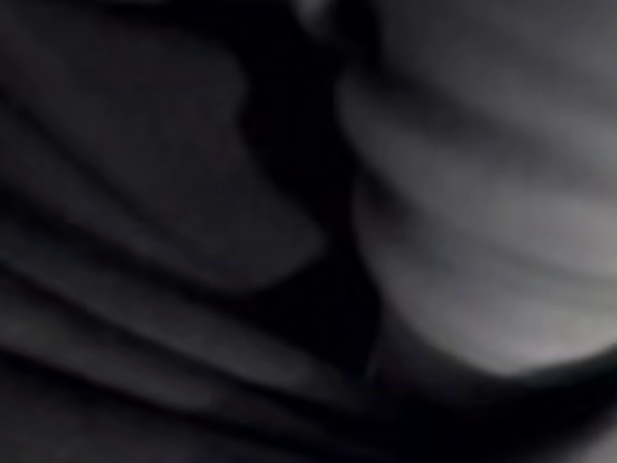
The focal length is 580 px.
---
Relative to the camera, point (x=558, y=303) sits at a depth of 6 centimetres.
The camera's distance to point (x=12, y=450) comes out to 7 centimetres.
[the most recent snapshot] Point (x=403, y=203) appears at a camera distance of 6 centimetres.
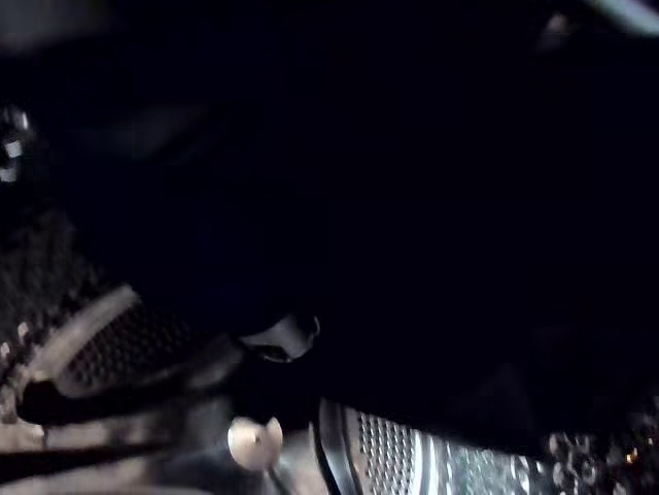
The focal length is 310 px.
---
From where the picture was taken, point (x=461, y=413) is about 8 centimetres away.
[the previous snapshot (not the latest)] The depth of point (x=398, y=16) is 5 centimetres.
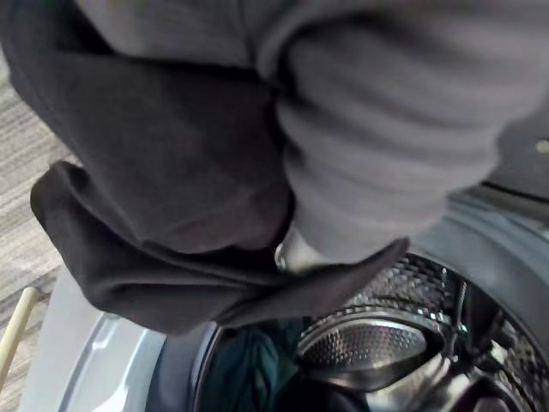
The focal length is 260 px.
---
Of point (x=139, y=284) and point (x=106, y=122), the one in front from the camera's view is point (x=106, y=122).
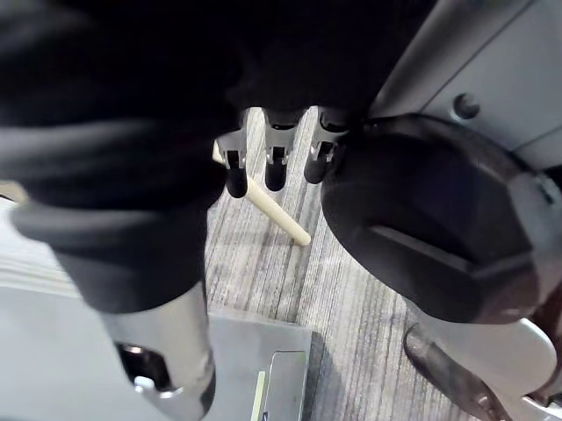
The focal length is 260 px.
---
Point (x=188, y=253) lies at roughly 6 centimetres from the camera.
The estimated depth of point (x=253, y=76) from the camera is 5 centimetres.
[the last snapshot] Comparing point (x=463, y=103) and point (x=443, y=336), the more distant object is point (x=443, y=336).
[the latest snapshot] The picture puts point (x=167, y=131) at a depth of 4 centimetres.
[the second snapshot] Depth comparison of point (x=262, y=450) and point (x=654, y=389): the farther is point (x=262, y=450).
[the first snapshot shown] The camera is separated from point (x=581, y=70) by 5 centimetres.
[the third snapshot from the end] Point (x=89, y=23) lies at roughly 5 centimetres from the camera.
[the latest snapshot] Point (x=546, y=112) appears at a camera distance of 6 centimetres.
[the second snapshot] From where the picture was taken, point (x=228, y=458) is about 10 centimetres away.
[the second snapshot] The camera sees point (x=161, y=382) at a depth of 10 centimetres.
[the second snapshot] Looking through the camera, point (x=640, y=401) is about 7 centimetres away.
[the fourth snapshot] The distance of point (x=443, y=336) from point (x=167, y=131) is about 18 centimetres.
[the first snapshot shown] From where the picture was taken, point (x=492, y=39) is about 5 centimetres away.
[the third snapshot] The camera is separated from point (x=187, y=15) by 6 centimetres.
